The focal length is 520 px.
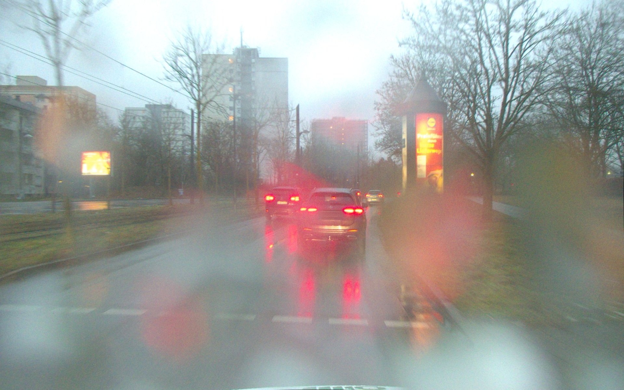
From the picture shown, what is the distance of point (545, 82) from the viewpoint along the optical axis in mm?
19386

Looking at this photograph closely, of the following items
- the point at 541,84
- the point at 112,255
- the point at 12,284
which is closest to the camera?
the point at 12,284

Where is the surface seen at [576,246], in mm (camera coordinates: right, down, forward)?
(6249, 1263, 12670)

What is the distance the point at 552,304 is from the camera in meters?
6.96

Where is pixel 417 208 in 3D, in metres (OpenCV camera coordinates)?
(3.46, 0.55, 18.13)

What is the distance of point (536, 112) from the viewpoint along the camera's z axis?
19986mm

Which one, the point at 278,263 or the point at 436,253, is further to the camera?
the point at 278,263

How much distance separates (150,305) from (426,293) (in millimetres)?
4176

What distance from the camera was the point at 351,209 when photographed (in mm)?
13157

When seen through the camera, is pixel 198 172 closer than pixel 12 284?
No

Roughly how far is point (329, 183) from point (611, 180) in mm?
57443

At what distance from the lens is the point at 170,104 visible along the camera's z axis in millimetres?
43028

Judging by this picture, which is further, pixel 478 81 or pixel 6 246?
pixel 478 81

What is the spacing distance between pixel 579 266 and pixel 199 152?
16495mm

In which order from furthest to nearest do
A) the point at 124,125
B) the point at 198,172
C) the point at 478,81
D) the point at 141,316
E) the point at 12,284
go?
the point at 124,125 > the point at 198,172 > the point at 478,81 > the point at 12,284 > the point at 141,316

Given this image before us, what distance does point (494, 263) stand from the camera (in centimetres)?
1023

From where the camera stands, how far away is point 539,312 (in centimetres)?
670

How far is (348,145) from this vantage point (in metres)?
13.2

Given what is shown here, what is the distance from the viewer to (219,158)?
53306 millimetres

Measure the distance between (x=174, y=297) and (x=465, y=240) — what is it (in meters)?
8.78

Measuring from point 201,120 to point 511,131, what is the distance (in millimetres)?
12786

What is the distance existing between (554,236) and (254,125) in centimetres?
2119

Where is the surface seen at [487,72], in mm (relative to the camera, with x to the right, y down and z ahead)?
(7302, -4866, 22413)
